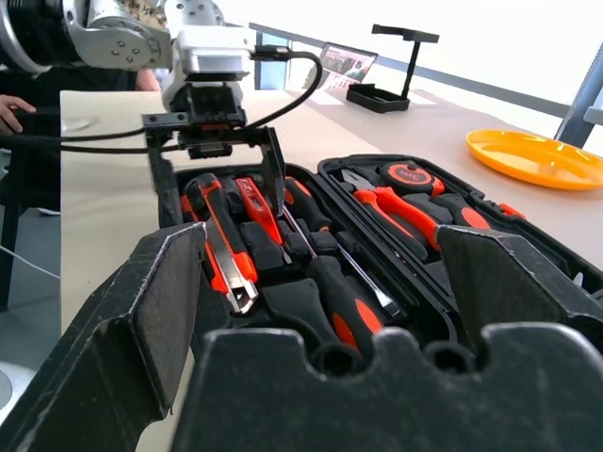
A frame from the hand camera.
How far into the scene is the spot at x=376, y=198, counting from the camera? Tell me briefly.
Roughly 336 mm.

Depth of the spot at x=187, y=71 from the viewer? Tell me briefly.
Roughly 225 mm.

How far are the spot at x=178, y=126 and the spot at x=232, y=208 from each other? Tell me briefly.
Close to 75 mm.

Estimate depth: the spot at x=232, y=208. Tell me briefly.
Its depth is about 302 mm.

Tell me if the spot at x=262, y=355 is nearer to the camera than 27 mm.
no

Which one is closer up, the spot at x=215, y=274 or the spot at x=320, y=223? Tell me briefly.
The spot at x=215, y=274 is nearer the lens.

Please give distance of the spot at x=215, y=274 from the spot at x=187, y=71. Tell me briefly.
Around 125 mm.

